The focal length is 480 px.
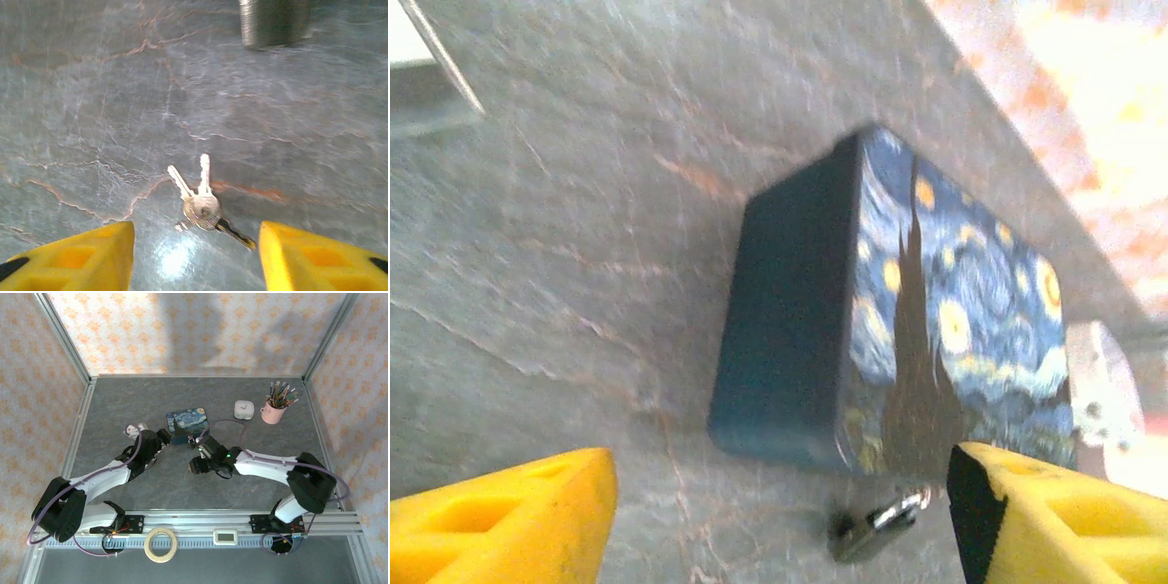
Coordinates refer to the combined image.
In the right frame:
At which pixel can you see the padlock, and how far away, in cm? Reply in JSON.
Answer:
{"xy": [874, 530], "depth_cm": 20.2}

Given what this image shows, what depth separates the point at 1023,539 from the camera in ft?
0.213

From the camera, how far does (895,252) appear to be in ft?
0.564

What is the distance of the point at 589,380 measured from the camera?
16.8 centimetres

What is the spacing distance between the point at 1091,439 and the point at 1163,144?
32.9cm

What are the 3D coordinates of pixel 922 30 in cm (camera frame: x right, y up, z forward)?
(12.6, 22.2, 40.0)

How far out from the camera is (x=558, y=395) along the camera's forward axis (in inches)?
6.32

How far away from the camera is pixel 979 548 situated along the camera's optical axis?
0.080 meters

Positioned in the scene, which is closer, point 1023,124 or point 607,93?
point 607,93

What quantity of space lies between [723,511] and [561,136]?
0.159 meters

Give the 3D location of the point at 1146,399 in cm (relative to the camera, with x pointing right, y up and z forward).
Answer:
(46.8, -13.3, 59.3)

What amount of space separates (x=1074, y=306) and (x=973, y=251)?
1.204ft

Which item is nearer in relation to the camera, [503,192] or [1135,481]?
[503,192]

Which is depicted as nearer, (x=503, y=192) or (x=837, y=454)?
(x=837, y=454)

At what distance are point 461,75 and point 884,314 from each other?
16.0 centimetres

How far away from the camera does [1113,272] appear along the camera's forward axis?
61.3cm

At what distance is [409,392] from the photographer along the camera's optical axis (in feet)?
0.445

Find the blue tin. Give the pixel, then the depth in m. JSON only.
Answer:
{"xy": [878, 317], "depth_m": 0.158}

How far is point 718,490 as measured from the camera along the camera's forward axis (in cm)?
19.1
